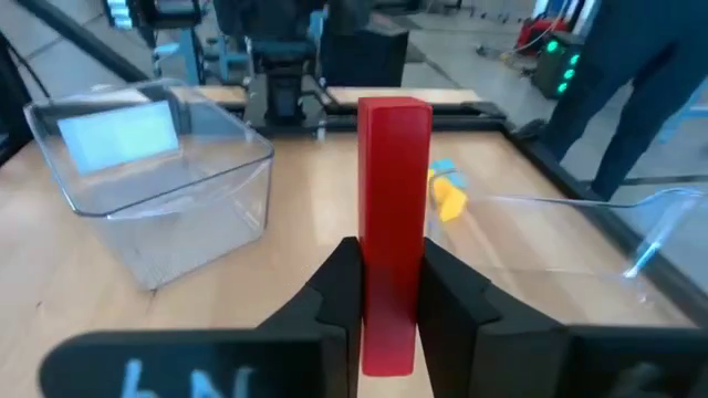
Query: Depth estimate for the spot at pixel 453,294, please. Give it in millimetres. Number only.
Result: 71
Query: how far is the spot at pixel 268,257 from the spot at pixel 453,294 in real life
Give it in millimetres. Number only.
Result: 301
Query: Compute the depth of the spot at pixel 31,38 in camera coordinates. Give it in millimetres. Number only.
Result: 2750
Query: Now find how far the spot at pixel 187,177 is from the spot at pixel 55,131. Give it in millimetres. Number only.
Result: 136
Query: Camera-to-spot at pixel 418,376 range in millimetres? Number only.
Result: 267
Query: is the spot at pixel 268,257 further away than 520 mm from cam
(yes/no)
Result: No
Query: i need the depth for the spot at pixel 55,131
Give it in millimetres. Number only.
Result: 368
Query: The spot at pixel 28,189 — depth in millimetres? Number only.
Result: 400
